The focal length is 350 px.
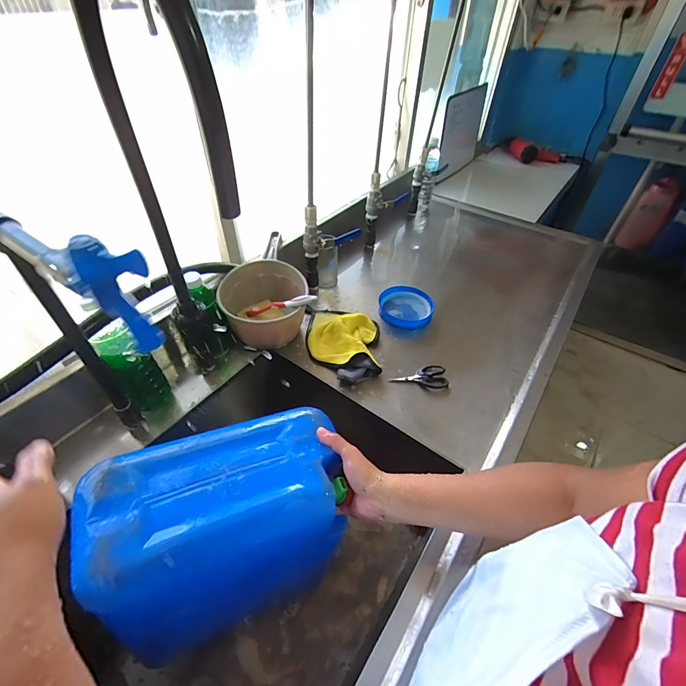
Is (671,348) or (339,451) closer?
(339,451)

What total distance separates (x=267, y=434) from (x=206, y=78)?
38.5cm

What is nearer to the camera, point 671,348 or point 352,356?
point 352,356

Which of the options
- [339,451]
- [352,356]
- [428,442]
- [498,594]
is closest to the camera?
[498,594]

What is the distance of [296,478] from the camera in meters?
0.441

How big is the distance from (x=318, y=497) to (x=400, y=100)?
1.121 meters

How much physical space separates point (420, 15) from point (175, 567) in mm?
1231

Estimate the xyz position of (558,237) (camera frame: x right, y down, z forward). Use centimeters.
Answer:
(63.7, -31.1, 104.3)

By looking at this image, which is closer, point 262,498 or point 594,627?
point 594,627

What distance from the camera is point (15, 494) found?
24.3 centimetres

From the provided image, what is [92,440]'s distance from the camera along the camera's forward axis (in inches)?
22.58

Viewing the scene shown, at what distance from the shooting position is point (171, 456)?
42.9cm

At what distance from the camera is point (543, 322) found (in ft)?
2.597

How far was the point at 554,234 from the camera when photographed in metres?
1.048

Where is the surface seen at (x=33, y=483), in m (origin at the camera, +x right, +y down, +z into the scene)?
(-0.222, 0.101, 0.253)

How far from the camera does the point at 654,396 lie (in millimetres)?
1580

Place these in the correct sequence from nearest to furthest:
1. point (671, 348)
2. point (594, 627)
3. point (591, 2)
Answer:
point (594, 627)
point (591, 2)
point (671, 348)

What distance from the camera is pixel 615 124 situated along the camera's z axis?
61.71 inches

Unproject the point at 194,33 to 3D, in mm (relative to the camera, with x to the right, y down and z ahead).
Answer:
(-98, -204, 233)

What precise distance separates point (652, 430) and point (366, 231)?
1.453 meters

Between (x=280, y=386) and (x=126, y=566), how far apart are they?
15.21 inches

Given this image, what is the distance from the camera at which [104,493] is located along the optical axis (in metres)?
0.385

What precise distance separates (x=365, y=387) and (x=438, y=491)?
10.29 inches
